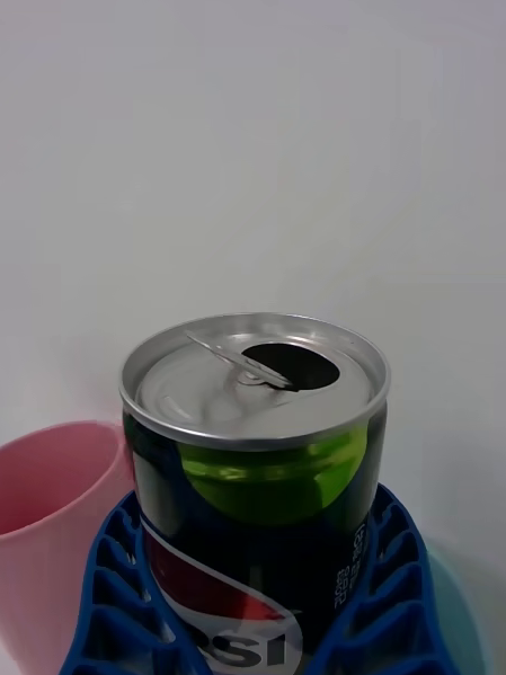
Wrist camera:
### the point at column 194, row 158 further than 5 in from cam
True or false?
true

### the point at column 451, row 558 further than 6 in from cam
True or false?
true

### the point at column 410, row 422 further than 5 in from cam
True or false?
true

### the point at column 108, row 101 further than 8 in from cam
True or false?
true

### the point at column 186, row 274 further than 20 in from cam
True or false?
false

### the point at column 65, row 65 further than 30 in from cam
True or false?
false

